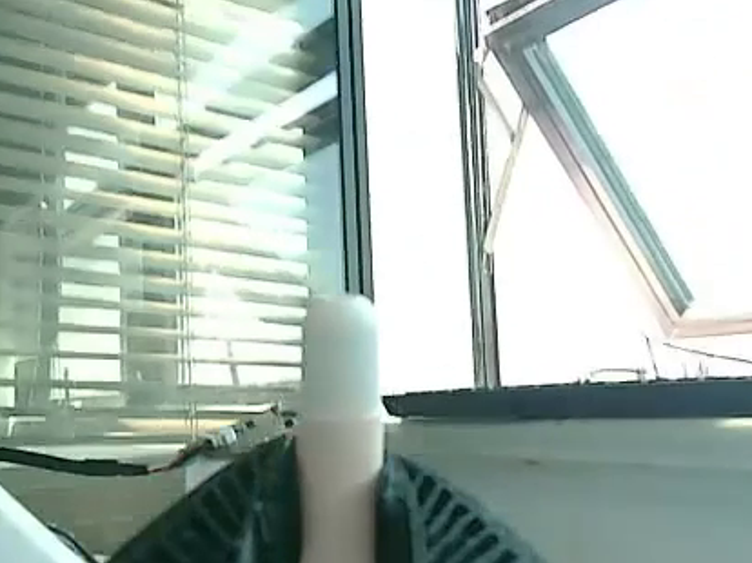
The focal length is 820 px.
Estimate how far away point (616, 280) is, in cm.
100.7
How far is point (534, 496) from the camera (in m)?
0.684
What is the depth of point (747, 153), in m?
0.812
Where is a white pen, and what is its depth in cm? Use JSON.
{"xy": [338, 384], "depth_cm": 12.4}
